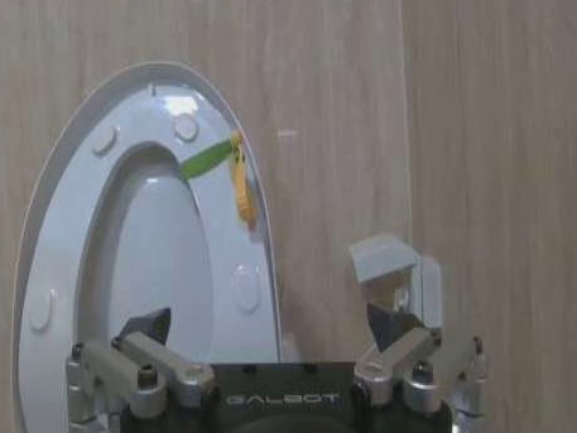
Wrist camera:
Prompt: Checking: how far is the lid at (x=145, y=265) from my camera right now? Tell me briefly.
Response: Close to 62.2 cm.

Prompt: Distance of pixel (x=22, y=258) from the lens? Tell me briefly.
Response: It's about 58.7 cm away.

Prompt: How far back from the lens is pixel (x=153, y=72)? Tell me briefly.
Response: Pixel (x=153, y=72) sits about 65.8 cm away.

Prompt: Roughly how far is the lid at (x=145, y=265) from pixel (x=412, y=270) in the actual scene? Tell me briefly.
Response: Somewhere around 46.6 cm.

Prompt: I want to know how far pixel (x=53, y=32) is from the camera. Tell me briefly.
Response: Estimated at 86.8 cm.

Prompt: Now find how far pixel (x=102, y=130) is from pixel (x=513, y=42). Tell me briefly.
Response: About 57.8 cm.

